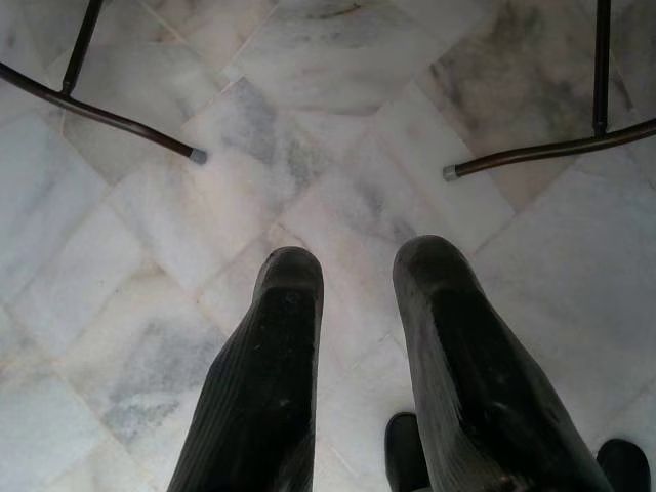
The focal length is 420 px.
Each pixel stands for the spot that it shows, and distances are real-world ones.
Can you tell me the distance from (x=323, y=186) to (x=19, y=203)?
23.58 inches

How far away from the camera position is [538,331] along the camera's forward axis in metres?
0.66

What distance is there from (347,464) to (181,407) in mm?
287

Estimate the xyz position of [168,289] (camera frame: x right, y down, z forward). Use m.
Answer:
(-0.288, 0.074, 0.733)

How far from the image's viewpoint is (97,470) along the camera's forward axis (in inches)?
26.83

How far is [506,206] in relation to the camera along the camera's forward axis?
713 millimetres

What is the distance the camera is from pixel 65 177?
31.79 inches

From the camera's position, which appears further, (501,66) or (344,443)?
(501,66)

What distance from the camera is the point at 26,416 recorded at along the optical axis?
2.337ft

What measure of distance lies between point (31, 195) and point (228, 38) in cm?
50.1

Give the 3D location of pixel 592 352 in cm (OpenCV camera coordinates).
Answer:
(41.2, 16.4, 65.0)

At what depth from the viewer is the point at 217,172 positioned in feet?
2.54

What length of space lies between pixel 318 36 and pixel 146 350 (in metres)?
0.69

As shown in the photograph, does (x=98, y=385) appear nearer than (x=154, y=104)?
Yes

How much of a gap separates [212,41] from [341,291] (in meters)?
0.59

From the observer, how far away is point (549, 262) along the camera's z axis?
2.250 feet

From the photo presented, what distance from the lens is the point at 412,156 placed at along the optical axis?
74.8 cm

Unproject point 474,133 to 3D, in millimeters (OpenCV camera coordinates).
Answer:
(260, -208, 753)

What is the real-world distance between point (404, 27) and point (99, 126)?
0.65 meters

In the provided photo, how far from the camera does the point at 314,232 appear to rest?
73.0 cm

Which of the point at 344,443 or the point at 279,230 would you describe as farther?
the point at 279,230
